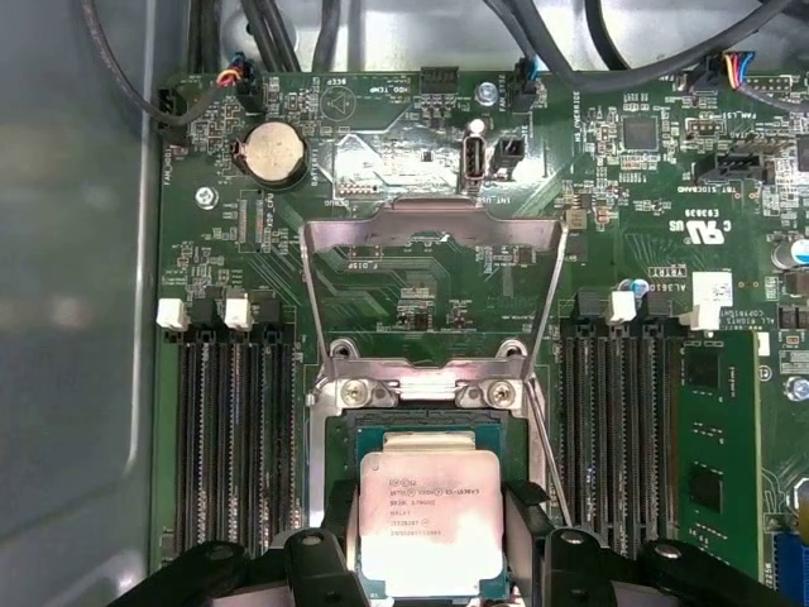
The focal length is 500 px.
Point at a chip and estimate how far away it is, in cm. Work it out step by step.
Pixel: (638, 127)
Endpoints: (623, 133), (656, 133)
Size in the image = 656 − 623 = 33 px
Physical size ≈ 1.1 cm
Depth = focal length × physical size / size in the image = 500 × 1.1 / 33 = 16.7 cm
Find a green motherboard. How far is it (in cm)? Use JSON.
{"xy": [675, 186], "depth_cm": 16.7}
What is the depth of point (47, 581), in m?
0.121
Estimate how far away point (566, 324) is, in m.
0.163
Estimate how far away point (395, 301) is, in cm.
16.6
